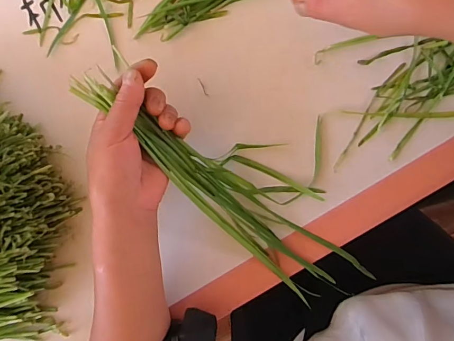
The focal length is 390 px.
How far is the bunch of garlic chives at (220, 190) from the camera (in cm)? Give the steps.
Endpoints: (114, 85), (341, 292)
Actual size: about 28.0 cm
Apparent size = sqrt((341 - 114)^2 + (292 - 85)^2) = 307 px
Depth = focal length * actual size / apparent size = 390 * 28.0 / 307 = 35.6 cm
